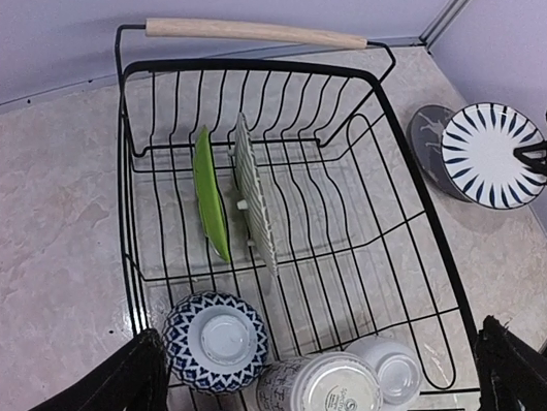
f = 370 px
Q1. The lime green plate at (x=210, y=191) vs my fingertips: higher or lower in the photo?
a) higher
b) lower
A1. a)

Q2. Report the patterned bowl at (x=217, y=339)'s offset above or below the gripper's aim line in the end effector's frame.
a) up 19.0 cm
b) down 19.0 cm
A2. b)

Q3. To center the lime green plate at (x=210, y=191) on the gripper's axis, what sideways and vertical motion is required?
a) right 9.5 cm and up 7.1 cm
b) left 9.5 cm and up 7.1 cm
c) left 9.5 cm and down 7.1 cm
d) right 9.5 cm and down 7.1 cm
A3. c)

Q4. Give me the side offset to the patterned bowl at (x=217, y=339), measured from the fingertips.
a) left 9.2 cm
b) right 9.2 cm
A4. a)

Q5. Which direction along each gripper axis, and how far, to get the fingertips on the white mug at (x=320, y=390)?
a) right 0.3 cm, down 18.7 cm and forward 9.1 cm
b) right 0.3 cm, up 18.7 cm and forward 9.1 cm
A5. a)

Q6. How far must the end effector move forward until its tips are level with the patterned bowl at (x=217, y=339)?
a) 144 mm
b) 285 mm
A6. a)

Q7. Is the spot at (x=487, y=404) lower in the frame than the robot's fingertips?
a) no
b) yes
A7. b)

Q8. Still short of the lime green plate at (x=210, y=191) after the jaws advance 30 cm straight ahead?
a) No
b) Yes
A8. a)

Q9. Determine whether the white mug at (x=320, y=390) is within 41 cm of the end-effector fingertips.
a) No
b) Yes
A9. b)

